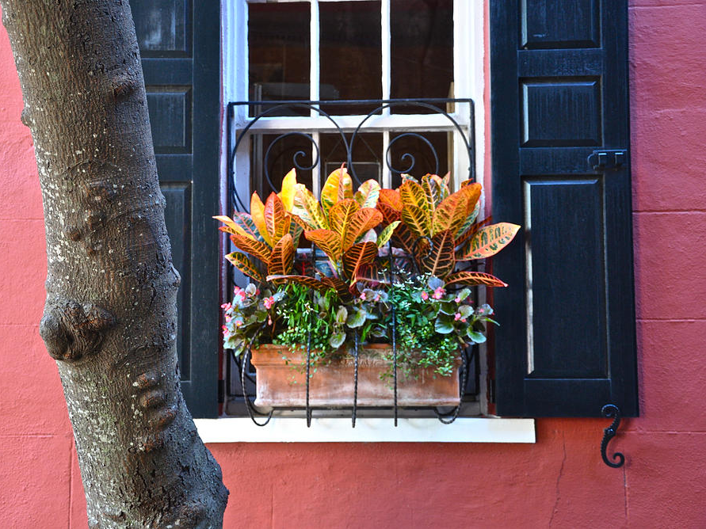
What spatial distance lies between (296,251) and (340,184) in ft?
1.01

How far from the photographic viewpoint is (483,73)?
8.19ft

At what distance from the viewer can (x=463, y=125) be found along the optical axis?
102 inches

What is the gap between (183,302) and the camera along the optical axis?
235 centimetres

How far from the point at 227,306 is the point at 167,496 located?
0.89m

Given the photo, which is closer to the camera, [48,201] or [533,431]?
[48,201]

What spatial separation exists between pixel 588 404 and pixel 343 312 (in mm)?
905

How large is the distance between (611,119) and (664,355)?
2.81 ft

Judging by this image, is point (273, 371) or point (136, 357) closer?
point (136, 357)

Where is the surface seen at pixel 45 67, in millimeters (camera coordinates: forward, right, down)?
(1286, -605, -387)

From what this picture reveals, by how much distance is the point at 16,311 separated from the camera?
7.97ft

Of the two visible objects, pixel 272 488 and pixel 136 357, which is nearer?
pixel 136 357

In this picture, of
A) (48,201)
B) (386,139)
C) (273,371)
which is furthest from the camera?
(386,139)

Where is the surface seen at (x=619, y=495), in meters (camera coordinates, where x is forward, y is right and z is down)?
(2.28, 0.93, 0.81)

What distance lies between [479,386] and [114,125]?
5.38 ft

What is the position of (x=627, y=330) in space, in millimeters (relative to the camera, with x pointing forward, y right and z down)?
(2246, 945, 227)

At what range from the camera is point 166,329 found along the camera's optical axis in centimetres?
142

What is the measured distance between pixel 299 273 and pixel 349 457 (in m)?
0.68

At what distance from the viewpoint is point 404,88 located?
8.87 feet

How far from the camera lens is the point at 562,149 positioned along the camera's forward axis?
2328mm

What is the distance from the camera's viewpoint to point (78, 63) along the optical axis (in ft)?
4.23

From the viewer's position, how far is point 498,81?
93.2 inches

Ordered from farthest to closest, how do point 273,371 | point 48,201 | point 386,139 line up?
1. point 386,139
2. point 273,371
3. point 48,201
